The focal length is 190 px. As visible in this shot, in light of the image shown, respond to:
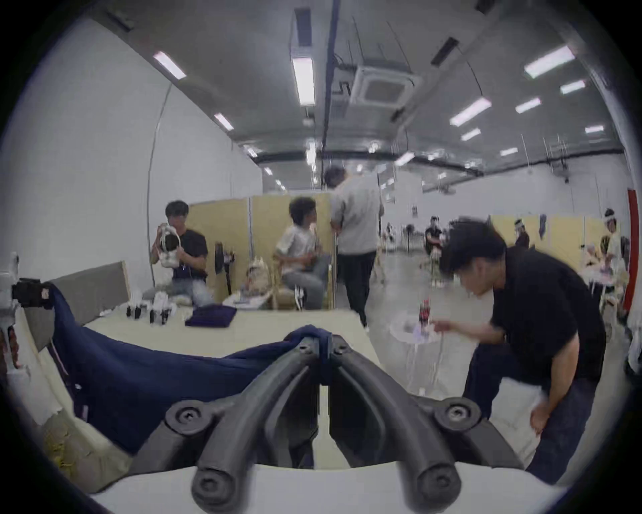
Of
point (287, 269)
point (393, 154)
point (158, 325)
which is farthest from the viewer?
point (393, 154)

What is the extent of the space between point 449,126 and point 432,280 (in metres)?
5.480

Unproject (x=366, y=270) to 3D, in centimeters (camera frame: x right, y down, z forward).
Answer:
(41.2, 12.4, 169.6)

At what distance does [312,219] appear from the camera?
176.5 cm

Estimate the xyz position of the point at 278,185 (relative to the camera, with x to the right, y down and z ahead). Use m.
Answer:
(-1.589, -2.637, 6.612)

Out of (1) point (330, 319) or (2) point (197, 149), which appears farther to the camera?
(2) point (197, 149)

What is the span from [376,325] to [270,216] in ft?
5.583

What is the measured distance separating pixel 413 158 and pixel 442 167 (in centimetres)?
147.8

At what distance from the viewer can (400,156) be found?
238.29 inches

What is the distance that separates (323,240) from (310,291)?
2.355 ft

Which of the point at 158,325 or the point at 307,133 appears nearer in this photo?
the point at 158,325

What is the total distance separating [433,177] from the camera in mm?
6599

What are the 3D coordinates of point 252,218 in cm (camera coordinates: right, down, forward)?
(-80.8, -45.7, 211.5)

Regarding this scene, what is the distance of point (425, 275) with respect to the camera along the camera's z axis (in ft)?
12.134

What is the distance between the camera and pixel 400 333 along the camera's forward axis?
91.0 cm

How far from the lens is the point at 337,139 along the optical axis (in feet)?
20.607

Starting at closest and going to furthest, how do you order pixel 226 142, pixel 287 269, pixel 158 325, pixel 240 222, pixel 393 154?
1. pixel 158 325
2. pixel 287 269
3. pixel 240 222
4. pixel 226 142
5. pixel 393 154

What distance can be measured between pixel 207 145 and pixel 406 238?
22.858 feet

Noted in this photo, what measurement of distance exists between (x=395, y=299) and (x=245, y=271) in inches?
81.98

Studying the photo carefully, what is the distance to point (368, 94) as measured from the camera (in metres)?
2.425

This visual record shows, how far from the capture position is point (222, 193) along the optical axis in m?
3.260

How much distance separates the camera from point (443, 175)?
21.505ft

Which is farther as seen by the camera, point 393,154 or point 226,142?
point 393,154
